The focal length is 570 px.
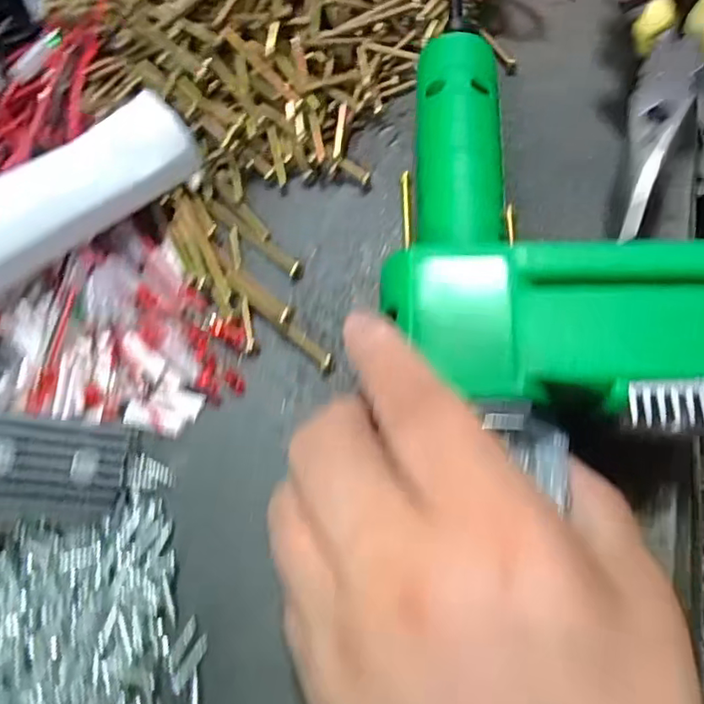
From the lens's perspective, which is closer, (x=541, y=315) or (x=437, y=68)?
(x=541, y=315)

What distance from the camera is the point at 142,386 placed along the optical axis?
0.742 feet

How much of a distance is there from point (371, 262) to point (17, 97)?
0.531 ft

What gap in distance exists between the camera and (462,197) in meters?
0.187

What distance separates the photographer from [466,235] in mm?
178

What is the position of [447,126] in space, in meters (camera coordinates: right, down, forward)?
(0.036, -0.084, 0.199)

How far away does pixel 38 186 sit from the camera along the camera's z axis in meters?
0.211

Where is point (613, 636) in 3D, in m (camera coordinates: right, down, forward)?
(0.055, 0.058, 0.115)

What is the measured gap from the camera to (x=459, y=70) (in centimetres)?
20.7

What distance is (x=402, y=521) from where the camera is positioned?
127mm

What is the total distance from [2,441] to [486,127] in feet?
0.622

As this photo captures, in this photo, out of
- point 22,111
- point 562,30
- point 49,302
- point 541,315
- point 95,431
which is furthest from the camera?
point 562,30

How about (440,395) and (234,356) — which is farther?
(234,356)

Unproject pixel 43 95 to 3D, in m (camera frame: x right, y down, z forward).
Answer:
(-0.124, -0.108, 0.248)

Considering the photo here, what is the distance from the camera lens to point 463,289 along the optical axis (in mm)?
170

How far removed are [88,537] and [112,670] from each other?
41 mm

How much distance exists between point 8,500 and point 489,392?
0.477 feet

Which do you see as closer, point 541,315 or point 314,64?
point 541,315

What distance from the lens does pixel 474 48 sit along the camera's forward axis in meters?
0.211

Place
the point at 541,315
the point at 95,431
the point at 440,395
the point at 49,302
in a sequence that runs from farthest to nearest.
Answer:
the point at 49,302 > the point at 95,431 > the point at 541,315 > the point at 440,395

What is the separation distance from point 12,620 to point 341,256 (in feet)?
0.532

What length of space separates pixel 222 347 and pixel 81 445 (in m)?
0.056

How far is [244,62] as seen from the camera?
246 millimetres
